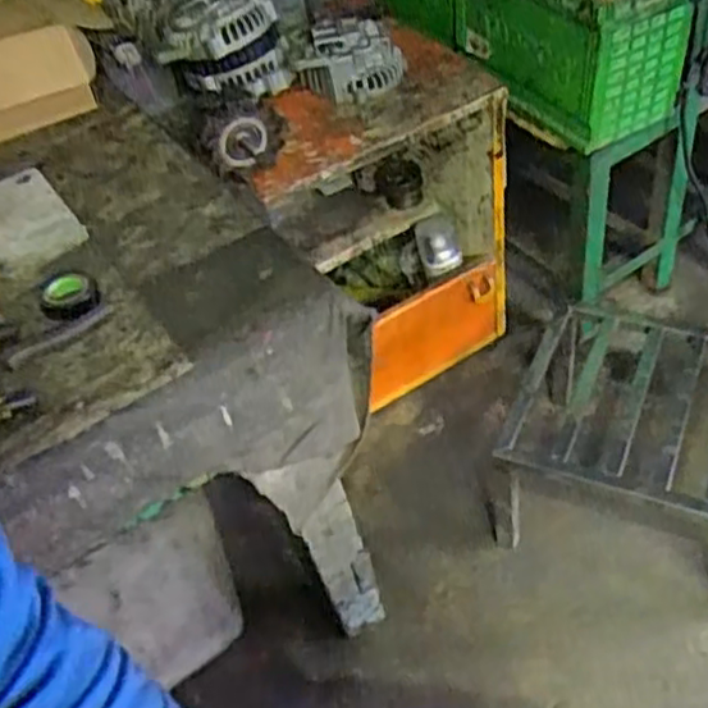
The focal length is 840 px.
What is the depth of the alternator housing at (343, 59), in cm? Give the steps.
Opposite edges: (294, 63), (406, 63)
Actual size: about 15.4 cm
Size in pixels = 406 - 294 = 112 px
Depth = focal length * actual size / size in pixels = 840 * 15.4 / 112 = 115.5 cm
